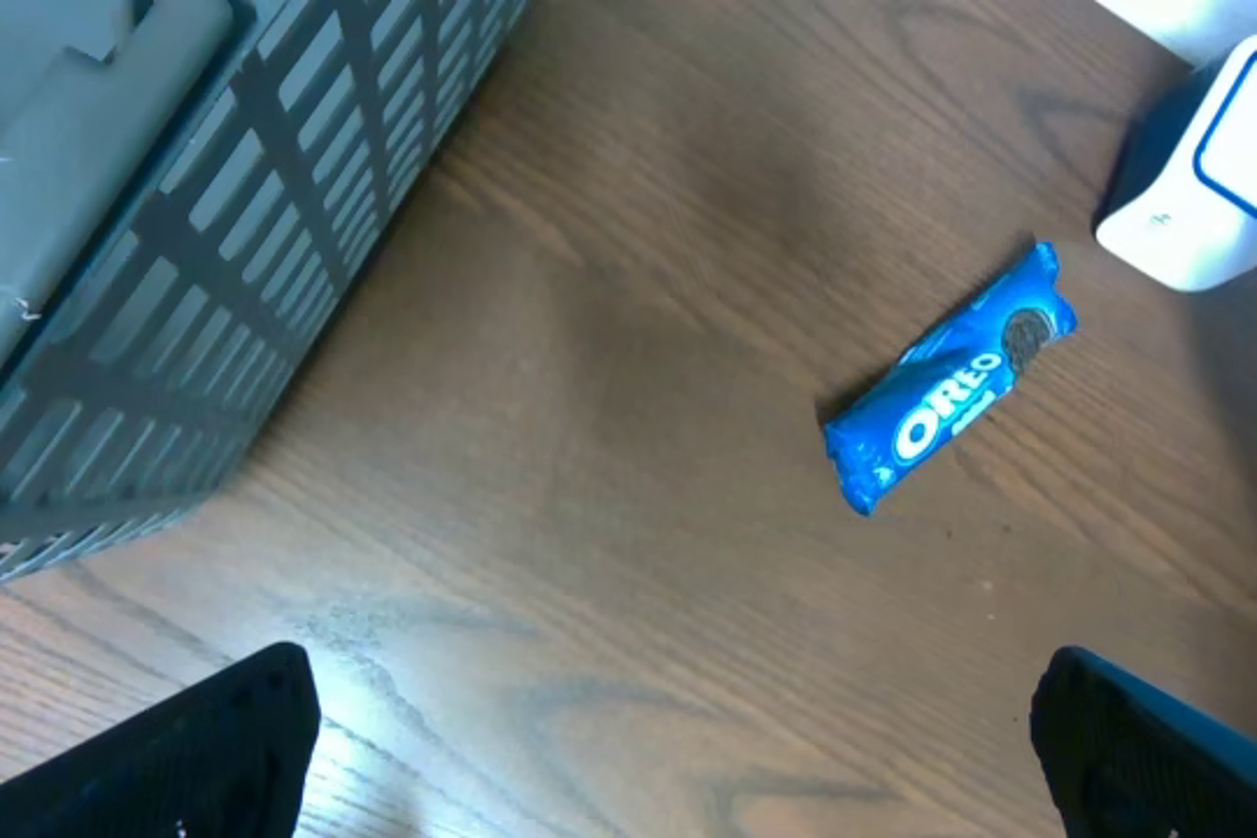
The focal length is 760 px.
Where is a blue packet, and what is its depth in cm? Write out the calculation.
Pixel: (957, 371)
Endpoints: (920, 340), (983, 411)
Span in pixels = sqrt((983 - 920)**2 + (411 - 340)**2) = 95 px
Real span ~ 5.5 cm
Distance = focal length * real span / span in pixels = 760 * 5.5 / 95 = 44.0 cm
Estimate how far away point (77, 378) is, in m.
0.162
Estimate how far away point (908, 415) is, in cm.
40.4
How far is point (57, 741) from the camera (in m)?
0.337
